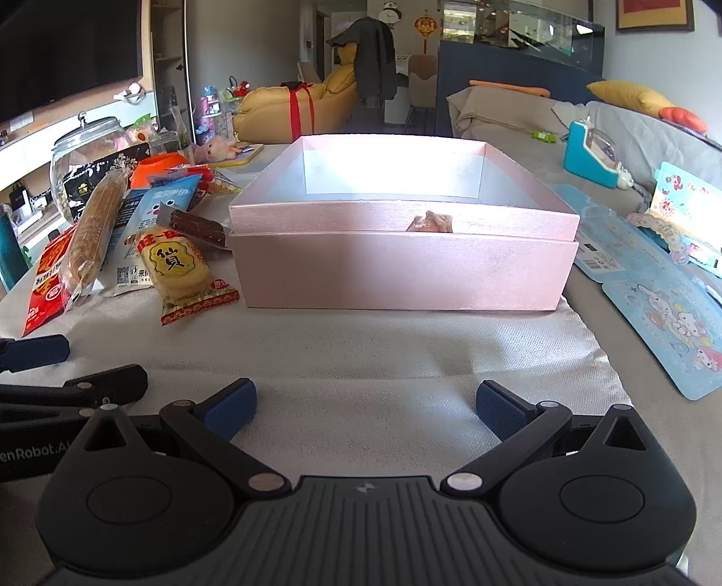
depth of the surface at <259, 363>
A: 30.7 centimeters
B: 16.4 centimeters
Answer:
B
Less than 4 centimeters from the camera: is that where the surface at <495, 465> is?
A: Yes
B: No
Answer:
B
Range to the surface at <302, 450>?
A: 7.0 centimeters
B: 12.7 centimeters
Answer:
B
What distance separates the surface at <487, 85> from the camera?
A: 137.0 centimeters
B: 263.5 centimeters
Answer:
A
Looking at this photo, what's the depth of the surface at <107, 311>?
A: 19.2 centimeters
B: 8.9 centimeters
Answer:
A
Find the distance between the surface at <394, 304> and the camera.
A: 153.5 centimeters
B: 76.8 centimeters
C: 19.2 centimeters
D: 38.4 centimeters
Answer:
C
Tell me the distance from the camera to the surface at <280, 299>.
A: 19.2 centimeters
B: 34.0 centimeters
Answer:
A
